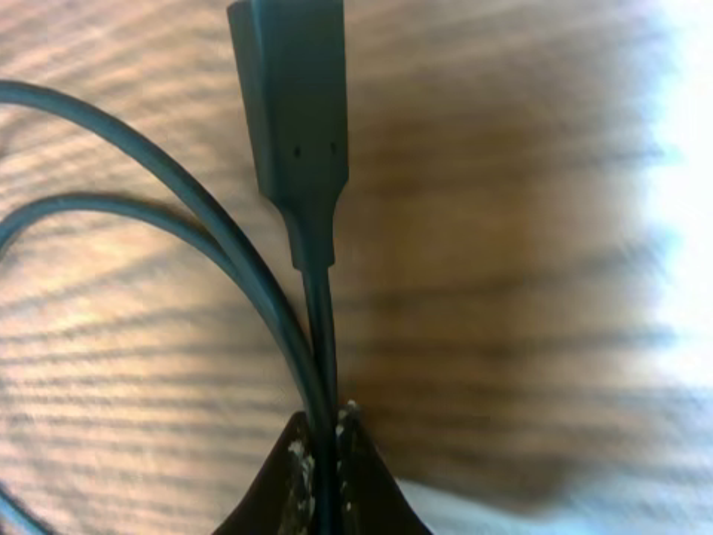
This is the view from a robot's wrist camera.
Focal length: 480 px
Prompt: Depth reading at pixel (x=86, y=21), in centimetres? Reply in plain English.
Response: About 10.2 cm from the camera.

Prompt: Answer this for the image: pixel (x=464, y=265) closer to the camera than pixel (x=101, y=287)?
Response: yes

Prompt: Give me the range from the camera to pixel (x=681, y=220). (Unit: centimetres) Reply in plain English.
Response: Roughly 7.2 cm from the viewpoint.

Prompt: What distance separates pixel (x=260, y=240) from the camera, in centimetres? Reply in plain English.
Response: Pixel (x=260, y=240) sits about 9.7 cm away.

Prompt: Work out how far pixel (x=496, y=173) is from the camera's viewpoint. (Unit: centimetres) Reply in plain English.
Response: Roughly 7.9 cm from the viewpoint.

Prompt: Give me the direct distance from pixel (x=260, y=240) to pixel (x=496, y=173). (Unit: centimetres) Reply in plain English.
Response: approx 4.7 cm

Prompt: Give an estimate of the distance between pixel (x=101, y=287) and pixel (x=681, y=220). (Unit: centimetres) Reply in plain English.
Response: Straight line: 12.1 cm.

